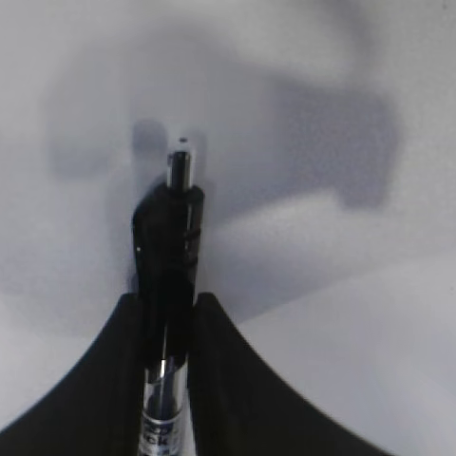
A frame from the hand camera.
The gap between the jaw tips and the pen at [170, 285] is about 0.016 m.
